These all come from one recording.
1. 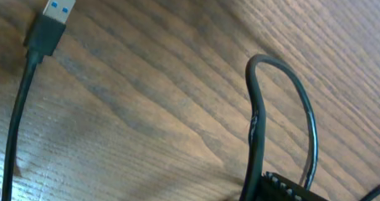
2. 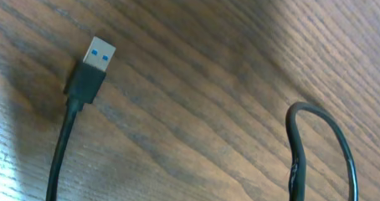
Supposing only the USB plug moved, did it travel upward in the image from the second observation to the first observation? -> Yes.
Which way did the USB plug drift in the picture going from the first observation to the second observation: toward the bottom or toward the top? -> Toward the bottom.
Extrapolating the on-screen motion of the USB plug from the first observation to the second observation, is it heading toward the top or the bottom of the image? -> The bottom.
